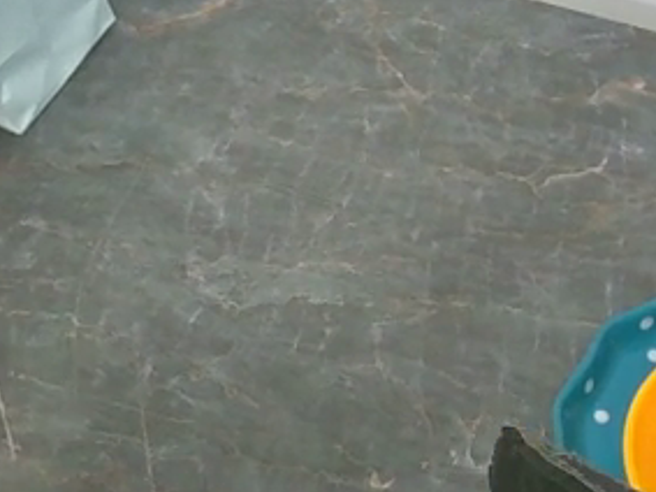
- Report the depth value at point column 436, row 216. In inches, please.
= 21.2
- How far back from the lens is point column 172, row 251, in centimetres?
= 54.7
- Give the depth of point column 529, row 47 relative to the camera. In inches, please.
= 23.4
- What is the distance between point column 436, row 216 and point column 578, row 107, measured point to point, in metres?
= 0.112
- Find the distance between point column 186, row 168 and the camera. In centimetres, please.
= 57.8
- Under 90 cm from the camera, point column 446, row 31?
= Yes
